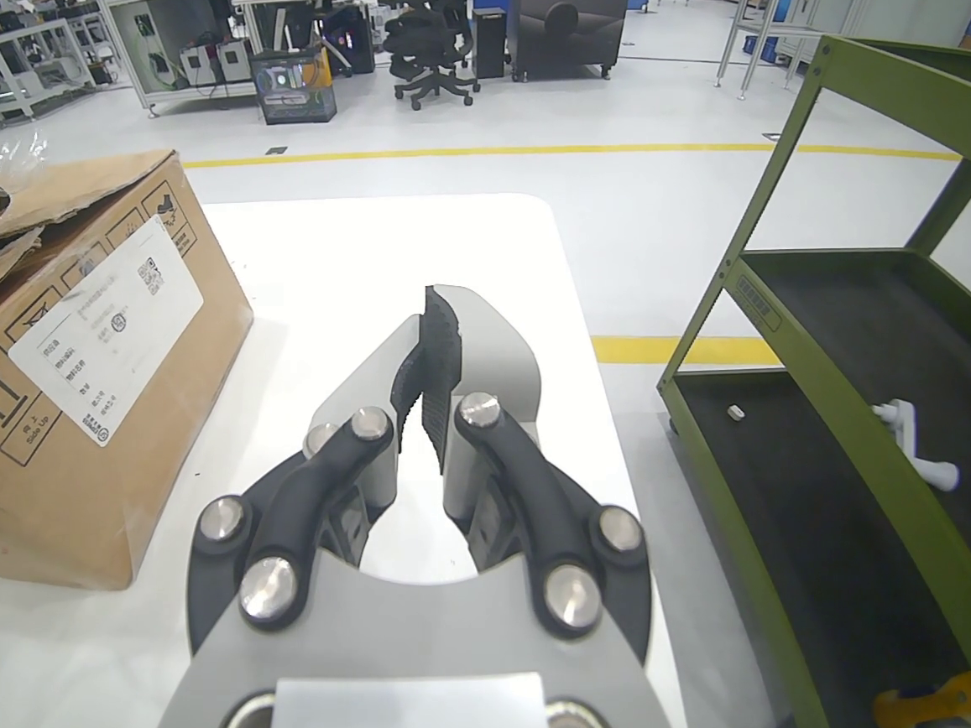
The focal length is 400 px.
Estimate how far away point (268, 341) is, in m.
0.368
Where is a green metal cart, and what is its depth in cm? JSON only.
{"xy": [808, 442], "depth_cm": 73.5}
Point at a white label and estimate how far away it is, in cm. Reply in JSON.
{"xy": [96, 350], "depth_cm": 21.3}
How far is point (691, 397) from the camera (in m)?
0.830
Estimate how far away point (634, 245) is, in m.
1.450
